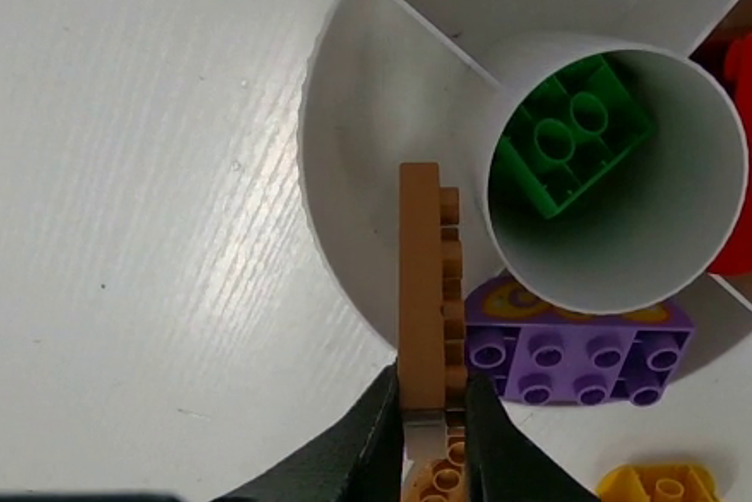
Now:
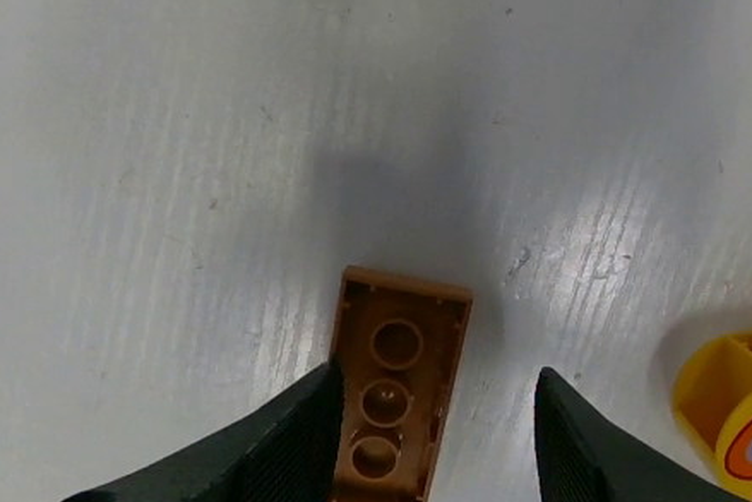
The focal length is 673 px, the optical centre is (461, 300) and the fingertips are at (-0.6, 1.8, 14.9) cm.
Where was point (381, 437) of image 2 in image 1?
[440, 497]
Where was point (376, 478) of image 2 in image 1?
out of view
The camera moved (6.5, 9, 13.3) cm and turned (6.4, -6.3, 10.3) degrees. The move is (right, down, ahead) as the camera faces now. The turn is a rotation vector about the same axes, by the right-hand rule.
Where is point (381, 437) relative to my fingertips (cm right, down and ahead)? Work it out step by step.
In image 1: (440, 497)
Lens distortion: small
Without the rotation = (440, 497) rotated by (-6.4, 6.3, -10.3) degrees = (559, 577)
Disparity in x = 559 - 381 = 178 px
Pixels from centre = 559 - 461 = 98 px
Depth = (focal length × move right - pixels from centre × move ahead) / disparity = (673 × 6.5 - 98 × 13.3) / 178 = (4374.5 - 1303.4) / 178 = 3071.1 / 178 = 17.3 cm
Right of the camera = (x - centre x) × depth / focal length = (381 - 461) × 17.3 / 673 = -2.1 cm
Down from the camera = (y - centre y) × depth / focal length = (437 - 300) × 17.3 / 673 = 3.5 cm
From the fingertips = (right, down, depth) - fingertips = (-2.1, 3.5, 17.3) - (-0.6, 1.8, 14.9) = (-1.5, 1.7, 2.4) cm
Is that point where the fingertips would close? no
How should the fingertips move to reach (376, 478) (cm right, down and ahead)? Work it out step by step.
In image 1: out of view, so can't triangulate
Estimated depth ≈ 17.4 cm
Right of the camera = (x - centre x) × depth / focal length = (376 - 461) × 17.4 / 673 = -2.2 cm
Down from the camera = (y - centre y) × depth / focal length = (478 - 300) × 17.4 / 673 = 4.6 cm
From the fingertips = (right, down, depth) - fingertips = (-2.2, 4.6, 17.4) - (-0.6, 1.8, 14.9) = (-1.6, 2.8, 2.5) cm
Is that point where the fingertips would close? no
